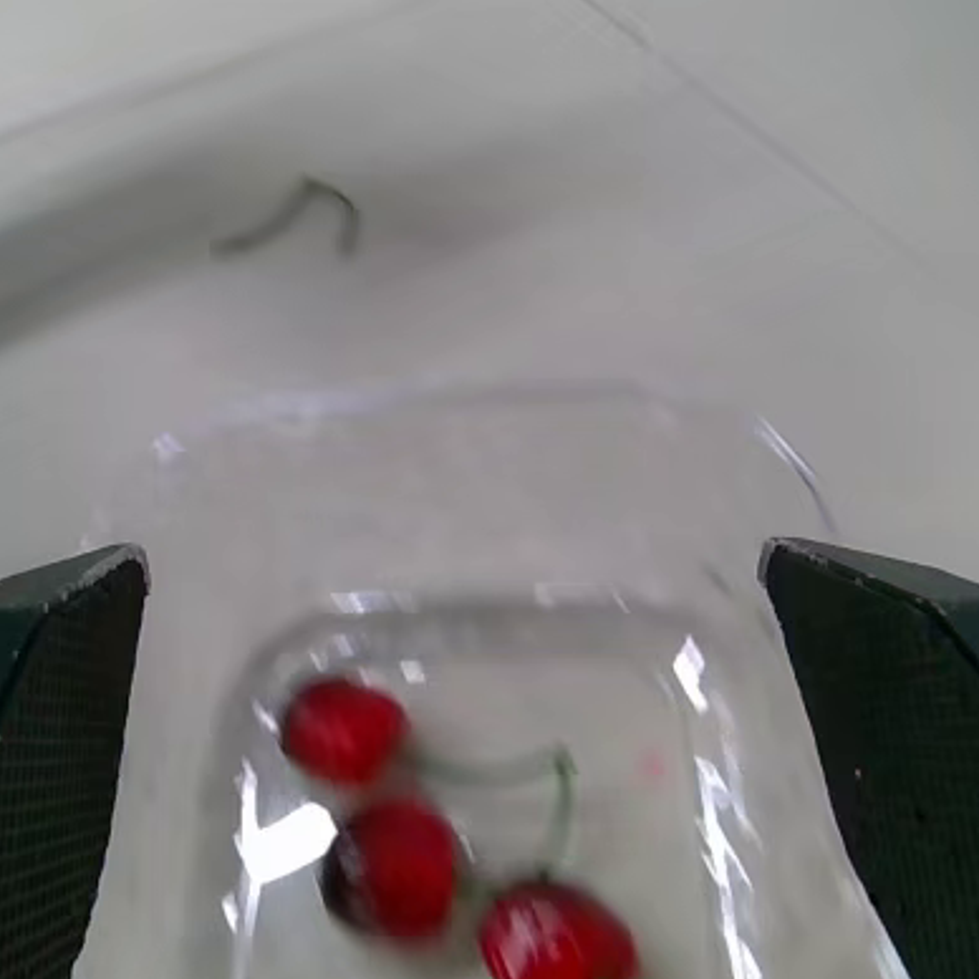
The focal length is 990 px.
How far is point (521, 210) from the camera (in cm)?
35.6
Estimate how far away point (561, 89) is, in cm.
39.8
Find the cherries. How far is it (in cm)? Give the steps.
Position in the image: (397, 859)
Opposite edges: (375, 804), (433, 938)
Apparent span = √((433 − 375)² + (938 − 804)²) = 146 px
Physical span ≈ 2.9 cm
Distance = focal length × physical span / apparent span = 990 × 2.9 / 146 = 19.7 cm
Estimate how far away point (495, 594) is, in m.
0.26
